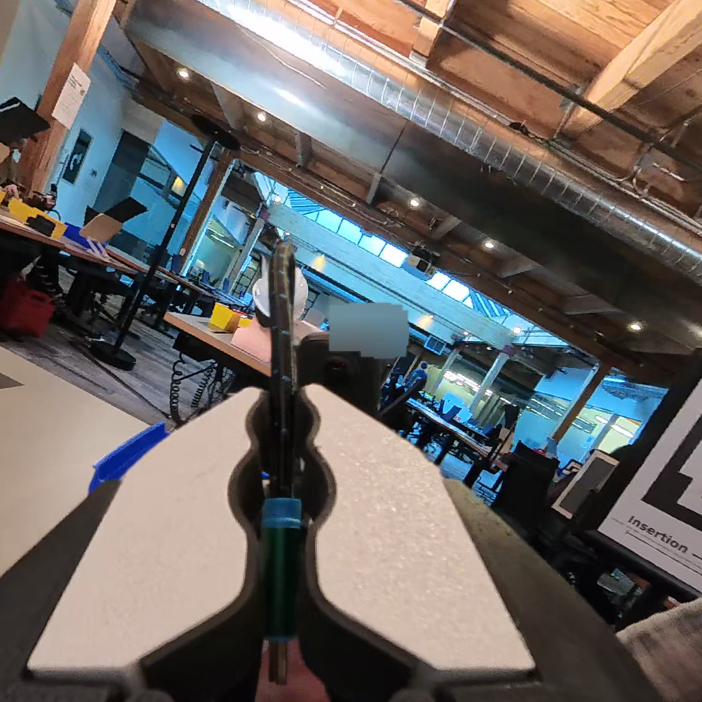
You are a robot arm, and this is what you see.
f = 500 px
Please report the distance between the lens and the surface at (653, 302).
485.3 cm, roughly.
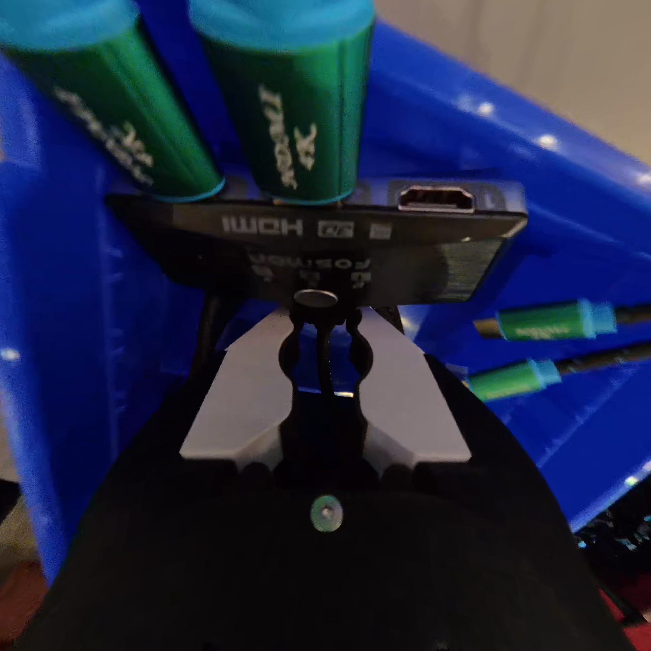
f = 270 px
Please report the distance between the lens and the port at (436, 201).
7.1 cm, roughly.
